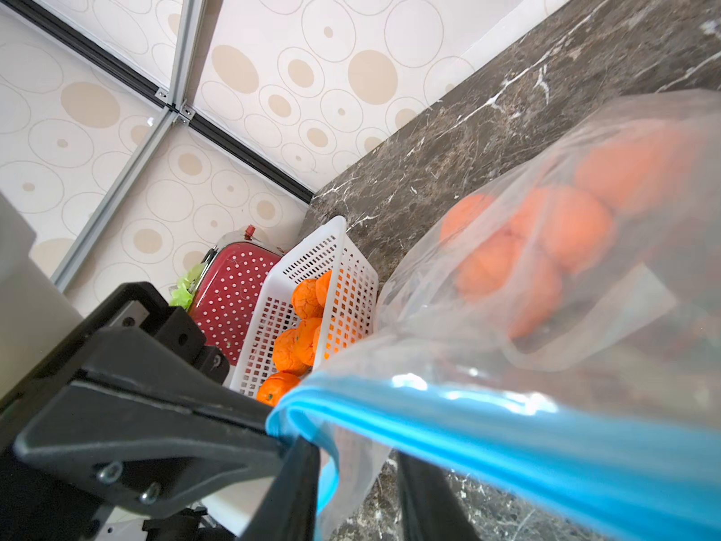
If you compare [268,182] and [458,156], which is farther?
[268,182]

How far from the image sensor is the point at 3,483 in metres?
0.089

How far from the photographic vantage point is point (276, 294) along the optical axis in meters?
0.575

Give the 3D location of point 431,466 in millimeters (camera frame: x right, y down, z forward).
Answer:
(17, 45, 74)

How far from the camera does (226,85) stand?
713mm

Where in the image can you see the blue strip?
(488, 422)

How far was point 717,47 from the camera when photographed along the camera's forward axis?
0.243 meters

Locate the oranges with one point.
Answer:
(559,224)

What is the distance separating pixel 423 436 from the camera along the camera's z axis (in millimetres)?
112

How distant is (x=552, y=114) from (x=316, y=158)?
0.623m

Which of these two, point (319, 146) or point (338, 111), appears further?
point (319, 146)

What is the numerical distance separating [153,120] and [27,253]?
0.854 meters

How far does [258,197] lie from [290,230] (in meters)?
0.132

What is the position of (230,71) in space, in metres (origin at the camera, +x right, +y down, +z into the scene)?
(-0.296, -0.419, 0.679)

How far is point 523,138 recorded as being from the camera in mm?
363

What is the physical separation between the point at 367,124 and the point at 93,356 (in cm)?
70.5

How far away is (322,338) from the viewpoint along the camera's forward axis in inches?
12.85

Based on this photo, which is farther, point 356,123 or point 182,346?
point 356,123

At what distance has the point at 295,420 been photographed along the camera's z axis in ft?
0.323
